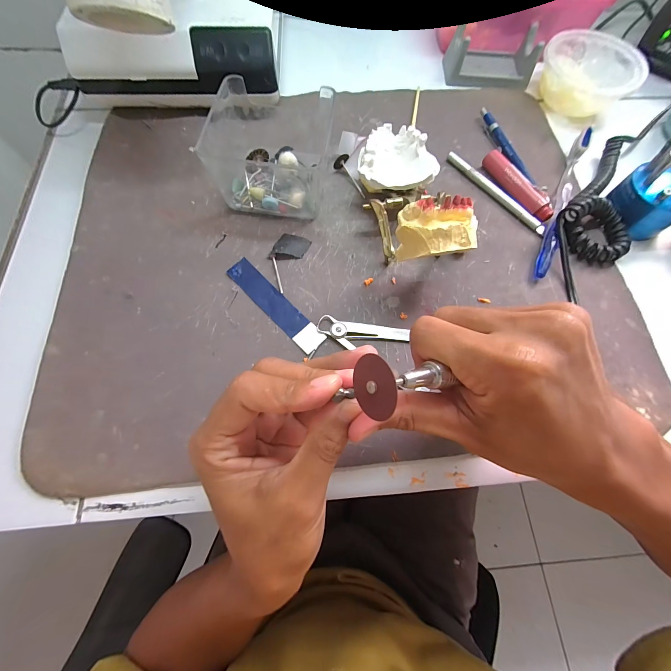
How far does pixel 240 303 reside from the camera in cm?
24.7

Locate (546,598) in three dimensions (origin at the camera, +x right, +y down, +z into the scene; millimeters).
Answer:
(574, 718, 811)

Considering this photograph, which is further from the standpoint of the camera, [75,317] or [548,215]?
[548,215]

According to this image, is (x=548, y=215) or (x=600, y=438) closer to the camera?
(x=600, y=438)

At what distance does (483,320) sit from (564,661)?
115.9 cm

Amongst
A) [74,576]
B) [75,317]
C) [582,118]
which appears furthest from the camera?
[74,576]

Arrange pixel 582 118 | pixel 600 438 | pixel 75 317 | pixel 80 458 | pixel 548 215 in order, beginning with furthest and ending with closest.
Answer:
pixel 582 118 > pixel 548 215 > pixel 75 317 > pixel 80 458 > pixel 600 438

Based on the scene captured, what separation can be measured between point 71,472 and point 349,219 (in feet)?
0.95

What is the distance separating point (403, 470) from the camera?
0.21 meters

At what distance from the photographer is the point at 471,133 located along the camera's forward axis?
0.33m

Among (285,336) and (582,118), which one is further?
(582,118)

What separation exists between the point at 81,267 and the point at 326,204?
0.724ft

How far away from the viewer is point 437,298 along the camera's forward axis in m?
0.25

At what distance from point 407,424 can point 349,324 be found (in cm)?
11.5

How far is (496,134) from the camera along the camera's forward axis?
0.32 meters

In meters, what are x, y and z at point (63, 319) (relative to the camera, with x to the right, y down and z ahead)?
(-0.215, -0.012, 0.235)

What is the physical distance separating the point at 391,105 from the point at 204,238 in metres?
0.26

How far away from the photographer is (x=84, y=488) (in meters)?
0.20

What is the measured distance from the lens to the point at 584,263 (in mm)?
272

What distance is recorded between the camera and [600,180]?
29.1 cm

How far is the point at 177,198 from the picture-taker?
0.929ft

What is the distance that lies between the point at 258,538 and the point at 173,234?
253 millimetres

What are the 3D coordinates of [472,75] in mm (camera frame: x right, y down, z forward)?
(163, -308, 353)
